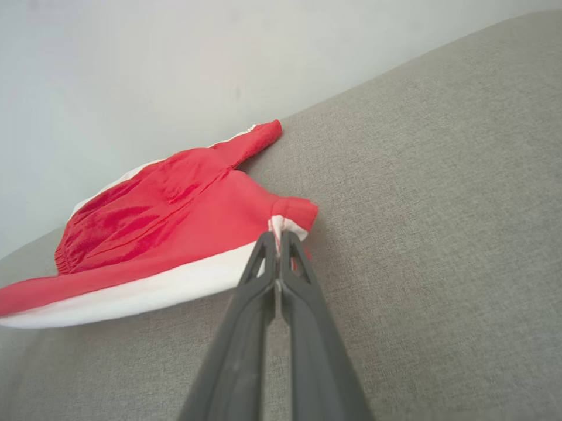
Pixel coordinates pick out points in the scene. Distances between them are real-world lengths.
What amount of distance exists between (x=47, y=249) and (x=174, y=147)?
25.7cm

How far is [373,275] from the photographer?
181 millimetres

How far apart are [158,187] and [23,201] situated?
489 millimetres

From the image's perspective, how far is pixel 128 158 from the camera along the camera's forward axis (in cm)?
54.7

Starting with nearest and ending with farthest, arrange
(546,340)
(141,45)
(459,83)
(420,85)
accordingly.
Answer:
(546,340) → (459,83) → (420,85) → (141,45)

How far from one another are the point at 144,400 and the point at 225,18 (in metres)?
0.45

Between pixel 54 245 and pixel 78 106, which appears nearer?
pixel 54 245

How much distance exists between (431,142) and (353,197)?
78mm

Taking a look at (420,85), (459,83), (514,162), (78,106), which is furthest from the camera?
(78,106)

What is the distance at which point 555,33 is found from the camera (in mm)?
258

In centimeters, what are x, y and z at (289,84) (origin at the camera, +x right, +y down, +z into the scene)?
(1.3, -20.7, 46.8)

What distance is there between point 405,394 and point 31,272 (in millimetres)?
471

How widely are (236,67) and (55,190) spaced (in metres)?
0.46

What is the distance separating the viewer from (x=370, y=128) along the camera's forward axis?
0.27 metres

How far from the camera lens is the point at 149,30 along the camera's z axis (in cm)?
39.7

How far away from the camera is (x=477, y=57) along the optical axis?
0.28m

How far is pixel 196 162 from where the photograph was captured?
32.5 centimetres

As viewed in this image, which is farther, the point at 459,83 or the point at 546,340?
the point at 459,83

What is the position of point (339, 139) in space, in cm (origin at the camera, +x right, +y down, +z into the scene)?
(5.6, -6.9, 27.6)

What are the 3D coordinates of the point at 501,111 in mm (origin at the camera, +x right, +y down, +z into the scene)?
(175, -79, 218)

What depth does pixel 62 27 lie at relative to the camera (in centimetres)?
38.5

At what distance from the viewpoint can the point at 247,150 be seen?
31.1 cm
